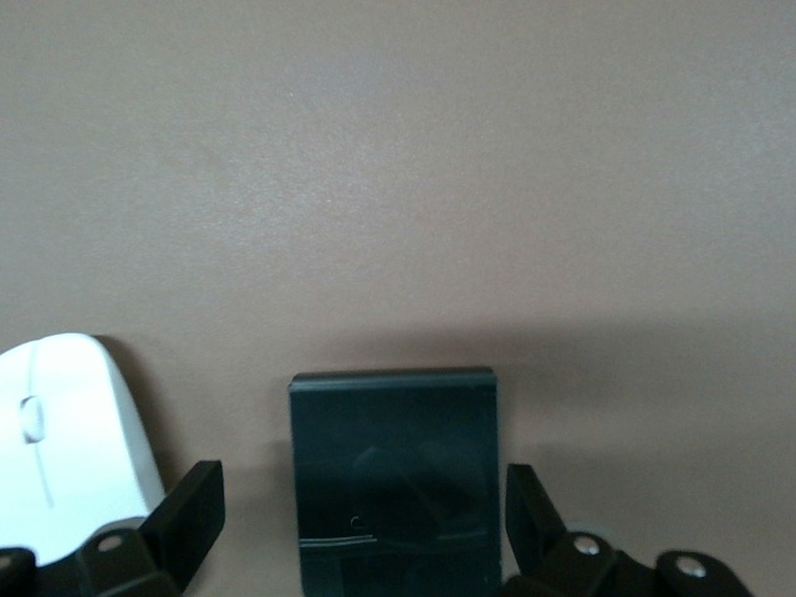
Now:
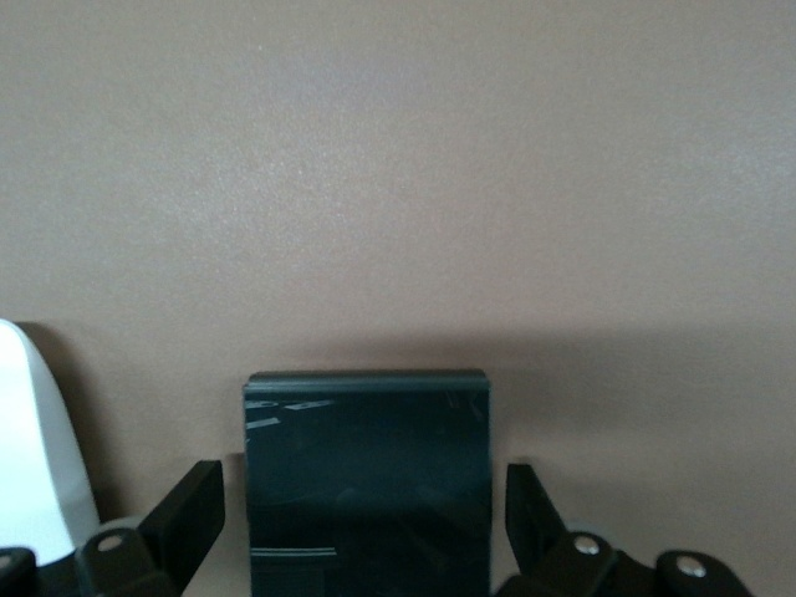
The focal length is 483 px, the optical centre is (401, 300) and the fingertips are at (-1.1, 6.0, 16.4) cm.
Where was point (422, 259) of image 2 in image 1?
[435, 260]
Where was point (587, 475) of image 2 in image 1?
[587, 458]
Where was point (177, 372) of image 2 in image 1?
[228, 375]
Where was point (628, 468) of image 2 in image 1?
[625, 451]
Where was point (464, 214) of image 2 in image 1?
[471, 216]
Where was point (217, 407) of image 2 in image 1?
[263, 404]
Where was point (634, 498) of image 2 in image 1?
[632, 478]
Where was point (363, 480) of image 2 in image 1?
[389, 471]
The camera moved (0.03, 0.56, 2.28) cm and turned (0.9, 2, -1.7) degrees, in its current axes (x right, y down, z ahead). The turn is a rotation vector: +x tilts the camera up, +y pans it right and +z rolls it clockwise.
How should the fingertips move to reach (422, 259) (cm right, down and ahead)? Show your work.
Match in image 1: (435, 260)
Lens distortion: small
With the camera's turn undone = (435, 260) rotated by (-0.9, -2, 1.7) degrees = (419, 268)
Parallax in y = 268 - 259 = 9 px, too small to triangulate
Depth by eye ≈ 15.2 cm
Right of the camera = (x - centre x) × depth / focal length = (422 - 401) × 15.2 / 483 = 0.7 cm
Down from the camera = (y - centre y) × depth / focal length = (259 - 300) × 15.2 / 483 = -1.3 cm
From the fingertips = (right, down, depth) - fingertips = (0.7, -1.3, 15.2) - (-1.1, 6.0, 16.4) = (1.8, -7.3, -1.2) cm
Between the fingers? no
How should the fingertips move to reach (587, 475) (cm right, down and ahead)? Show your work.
Match in image 1: (587, 458)
Lens distortion: small
With the camera's turn undone = (587, 458) rotated by (-0.9, -2, 1.7) degrees = (564, 470)
Parallax in x = 564 - 587 = -23 px
Pixels from centre = 564 - 401 = 163 px
Depth = (focal length × move right - pixels from centre × move ahead) / parallax = (483 × 0.03 - 163 × 2.28) / (-23) = (14.49 - 371.64) / (-23) = -357.15 / (-23) = 15.5 cm
Right of the camera = (x - centre x) × depth / focal length = (587 - 401) × 15.5 / 483 = 6.0 cm
Down from the camera = (y - centre y) × depth / focal length = (475 - 300) × 15.5 / 483 = 5.6 cm
From the fingertips = (right, down, depth) - fingertips = (6.0, 5.6, 15.5) - (-1.1, 6.0, 16.4) = (7.1, -0.4, -0.9) cm
Between the fingers? no
